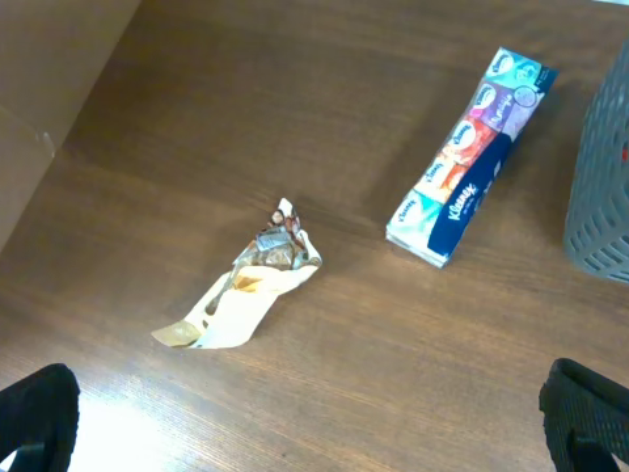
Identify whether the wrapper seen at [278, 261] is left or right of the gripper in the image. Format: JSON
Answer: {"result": "left"}
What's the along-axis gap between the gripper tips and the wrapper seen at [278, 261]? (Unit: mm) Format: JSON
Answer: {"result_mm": 324}
